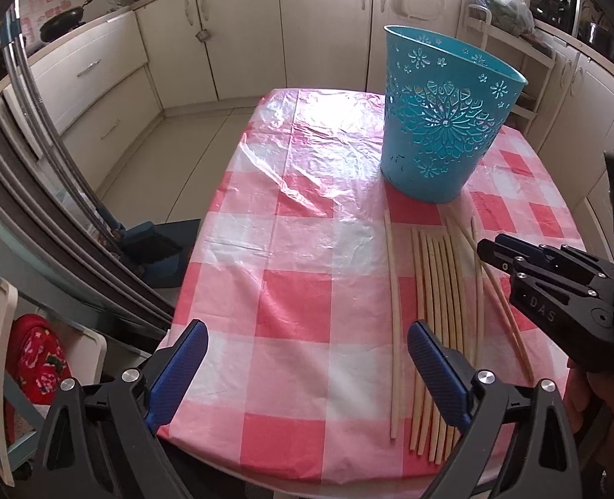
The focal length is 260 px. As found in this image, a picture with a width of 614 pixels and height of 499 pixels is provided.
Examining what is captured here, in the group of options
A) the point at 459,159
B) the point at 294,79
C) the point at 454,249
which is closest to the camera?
the point at 459,159

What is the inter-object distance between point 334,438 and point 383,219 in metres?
0.190

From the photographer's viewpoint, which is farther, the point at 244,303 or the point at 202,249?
the point at 202,249

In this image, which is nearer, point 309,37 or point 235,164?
point 235,164

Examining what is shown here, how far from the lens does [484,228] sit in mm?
226

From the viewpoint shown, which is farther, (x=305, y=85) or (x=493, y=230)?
(x=305, y=85)

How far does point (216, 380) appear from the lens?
0.515 feet

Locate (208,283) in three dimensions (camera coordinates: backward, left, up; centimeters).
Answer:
(-19.9, 8.1, -2.8)

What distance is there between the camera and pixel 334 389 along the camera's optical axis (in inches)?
6.10

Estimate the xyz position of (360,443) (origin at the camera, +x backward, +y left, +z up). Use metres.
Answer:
(-0.132, -0.036, -0.128)

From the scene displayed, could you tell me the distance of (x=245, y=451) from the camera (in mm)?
128

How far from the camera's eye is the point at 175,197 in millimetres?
864

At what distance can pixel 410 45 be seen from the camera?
0.128 metres

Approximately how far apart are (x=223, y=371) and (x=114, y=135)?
1.247m

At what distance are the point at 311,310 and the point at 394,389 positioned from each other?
0.086 metres

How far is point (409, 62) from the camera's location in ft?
0.464

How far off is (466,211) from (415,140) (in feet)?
0.350

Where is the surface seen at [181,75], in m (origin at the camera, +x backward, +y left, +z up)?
(-0.966, 0.641, 0.893)

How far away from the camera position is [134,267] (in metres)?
0.556

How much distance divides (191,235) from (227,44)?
888mm

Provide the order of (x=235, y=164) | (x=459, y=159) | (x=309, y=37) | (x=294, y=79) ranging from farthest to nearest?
(x=294, y=79)
(x=309, y=37)
(x=235, y=164)
(x=459, y=159)

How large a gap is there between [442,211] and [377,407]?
19.8cm

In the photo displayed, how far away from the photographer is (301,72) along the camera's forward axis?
0.966 m
